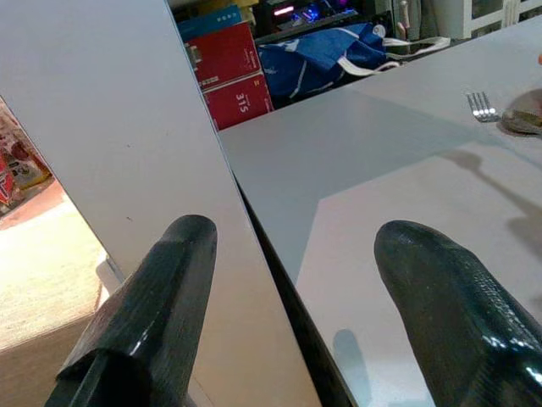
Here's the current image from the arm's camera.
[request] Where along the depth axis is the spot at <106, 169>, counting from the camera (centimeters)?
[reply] 21.1 cm
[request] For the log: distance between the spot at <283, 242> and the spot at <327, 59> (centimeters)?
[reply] 66.8 cm
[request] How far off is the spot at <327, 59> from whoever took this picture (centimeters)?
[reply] 89.9 cm
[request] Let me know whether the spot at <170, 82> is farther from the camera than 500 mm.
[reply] no
